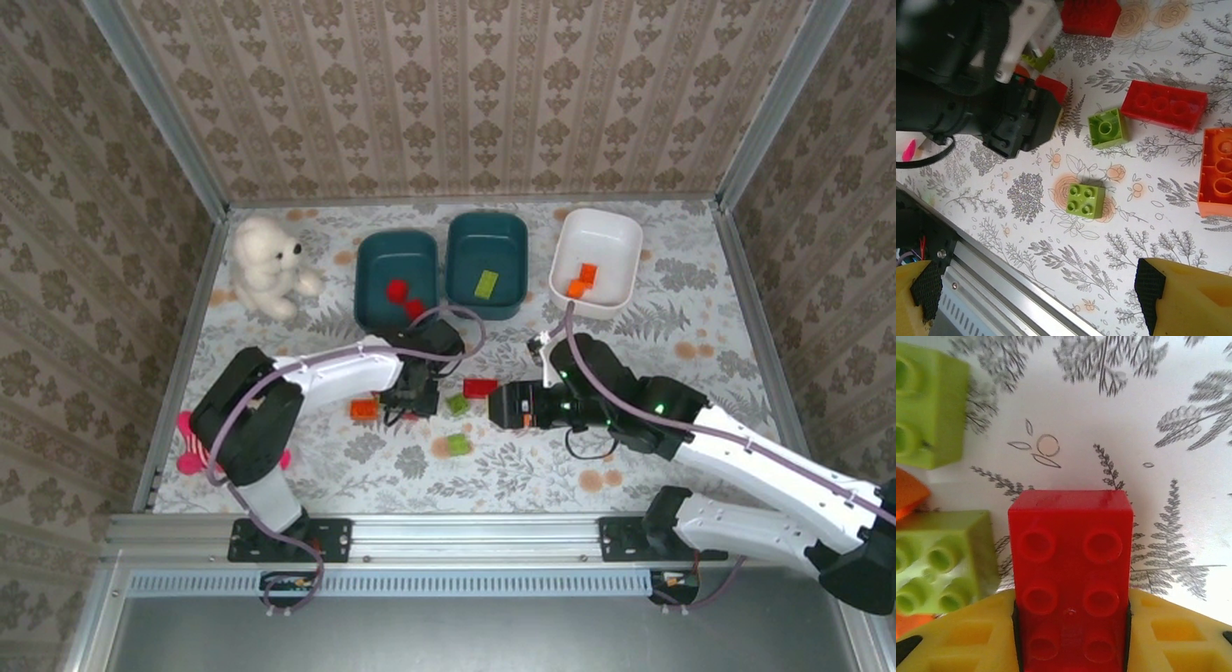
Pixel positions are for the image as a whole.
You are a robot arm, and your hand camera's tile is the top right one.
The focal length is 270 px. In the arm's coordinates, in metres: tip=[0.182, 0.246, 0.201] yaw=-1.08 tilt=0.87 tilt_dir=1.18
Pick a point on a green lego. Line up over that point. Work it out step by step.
Green lego: pixel (1086, 199)
Spot straight below the gripper: (1165, 238)
Gap right in the image ≈ -0.065 m
Gap up in the image ≈ 0.037 m
Image right, in the arm's axes = (cos(yaw), sin(yaw)) = (cos(-1.08), sin(-1.08)) = (0.471, -0.882)
Image up, in the arm's axes = (-sin(yaw), cos(yaw)) = (0.882, 0.471)
Move = gap right × image right + gap up × image up = -0.065 × (0.471, -0.882) + 0.037 × (0.882, 0.471) = (0.002, 0.075) m
New position = tip + move = (0.182, 0.246) + (0.002, 0.075) = (0.184, 0.321) m
Length of the move = √(0.002² + 0.075²) = 0.075 m
Lined up before moving (within 0.02 m)? 0.075 ≥ 0.02, so no
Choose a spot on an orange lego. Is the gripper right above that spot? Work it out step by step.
Orange lego: pixel (1227, 171)
Spot straight below the gripper: (1165, 238)
Gap right in the image ≈ 0.054 m
Gap up in the image ≈ 0.050 m
Image right, in the arm's axes = (cos(yaw), sin(yaw)) = (cos(-1.08), sin(-1.08)) = (0.471, -0.882)
Image up, in the arm's axes = (-sin(yaw), cos(yaw)) = (0.882, 0.471)
Move = gap right × image right + gap up × image up = 0.054 × (0.471, -0.882) + 0.050 × (0.882, 0.471) = (0.070, -0.024) m
New position = tip + move = (0.182, 0.246) + (0.070, -0.024) = (0.252, 0.222) m
Length of the move = √(0.070² + (-0.024)²) = 0.074 m
Lined up (within 0.02 m)? 0.074 ≥ 0.02, so no
